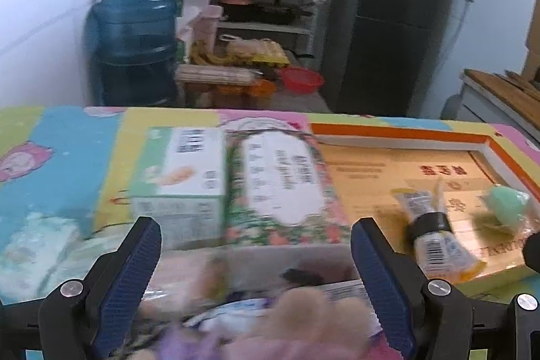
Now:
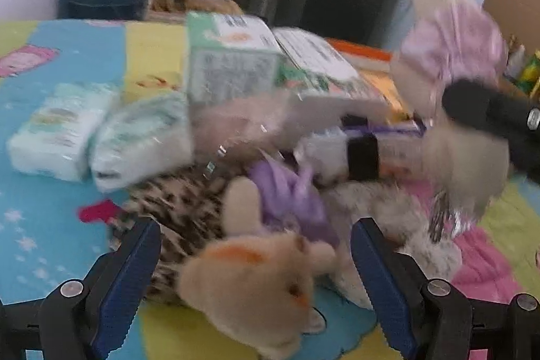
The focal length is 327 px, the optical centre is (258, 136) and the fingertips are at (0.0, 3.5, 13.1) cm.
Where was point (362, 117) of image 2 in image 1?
[304, 271]
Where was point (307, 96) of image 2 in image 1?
[241, 251]
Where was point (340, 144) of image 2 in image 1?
[249, 317]
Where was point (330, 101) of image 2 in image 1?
[269, 254]
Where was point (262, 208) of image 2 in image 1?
out of view
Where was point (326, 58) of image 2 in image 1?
[289, 183]
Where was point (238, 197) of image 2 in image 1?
out of view
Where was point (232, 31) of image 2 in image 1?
[178, 166]
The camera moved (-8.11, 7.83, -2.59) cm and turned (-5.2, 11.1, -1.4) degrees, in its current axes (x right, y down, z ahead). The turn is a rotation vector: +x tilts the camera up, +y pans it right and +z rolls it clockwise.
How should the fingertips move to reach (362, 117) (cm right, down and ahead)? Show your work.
In image 1: (304, 271)
Lens distortion: small
Corrected for the turn = (304, 271) rotated by (5.2, -11.1, 1.4) degrees = (237, 237)
Shift in x = 237 − 362 = -125 px
Pixels from centre = 237 − 258 = -21 px
Depth = (focal length × move right − pixels from centre × move ahead) / shift = (327 × (-8.11) − (-21) × (-2.59)) / (-125) = (-2651.97 − 54.39) / (-125) = -2706.36 / (-125) = 21.7 cm
Right of the camera ≈ 7.1 cm
Down from the camera ≈ -1.3 cm
Offset = (right, down, depth) − fingertips = (7.1, -1.3, 21.7) − (0.0, 3.5, 13.1) = (7.1, -4.8, 8.6) cm
Would closing now pinch that exact spot? no
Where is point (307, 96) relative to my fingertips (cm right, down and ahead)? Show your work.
In image 1: (241, 251)
Lens distortion: small
Corrected for the turn = (241, 251) rotated by (5.2, -11.1, 1.4) degrees = (175, 220)
Shift in x = 175 − 307 = -132 px
Pixels from centre = 175 − 258 = -83 px
Depth = (focal length × move right − pixels from centre × move ahead) / shift = (327 × (-8.11) − (-83) × (-2.59)) / (-132) = (-2651.97 − 214.97) / (-132) = -2866.94 / (-132) = 21.7 cm
Right of the camera = (x − centre x) × depth / focal length = (307 − 258) × 21.7 / 327 = 3.3 cm
Down from the camera = (y − centre y) × depth / focal length = (96 − 136) × 21.7 / 327 = -2.7 cm
Offset = (right, down, depth) − fingertips = (3.3, -2.7, 21.7) − (0.0, 3.5, 13.1) = (3.3, -6.2, 8.6) cm
Would closing now pinch that exact spot? no
